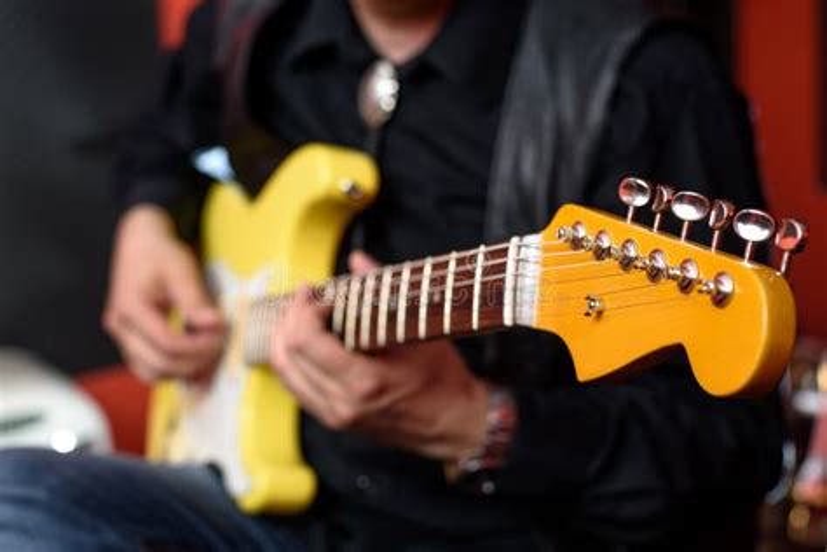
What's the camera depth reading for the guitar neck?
Approx. 5.3 ft
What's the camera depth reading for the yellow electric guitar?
Approx. 5.1 ft
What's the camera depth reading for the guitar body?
Approx. 6.7 ft
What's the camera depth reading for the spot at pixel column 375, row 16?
Approx. 6.6 ft
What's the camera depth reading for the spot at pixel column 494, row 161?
Approx. 6.1 ft
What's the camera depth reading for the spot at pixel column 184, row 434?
Approx. 7.2 ft
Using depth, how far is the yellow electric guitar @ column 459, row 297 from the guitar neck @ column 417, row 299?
Approx. 0.2 ft
